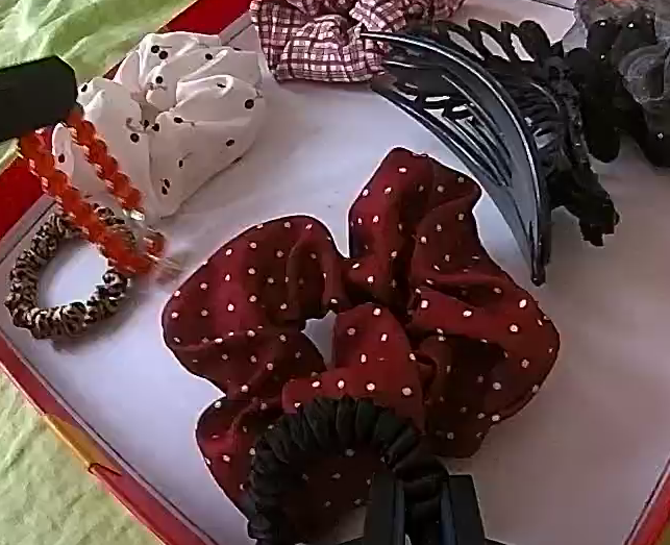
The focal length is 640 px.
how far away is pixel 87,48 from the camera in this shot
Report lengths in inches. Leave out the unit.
12.8
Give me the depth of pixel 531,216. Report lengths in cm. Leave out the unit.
15.1
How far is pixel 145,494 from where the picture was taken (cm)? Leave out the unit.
15.7
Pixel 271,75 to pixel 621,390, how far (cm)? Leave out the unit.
19.3
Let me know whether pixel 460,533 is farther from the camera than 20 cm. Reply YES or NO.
NO
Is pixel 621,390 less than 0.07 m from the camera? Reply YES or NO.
NO
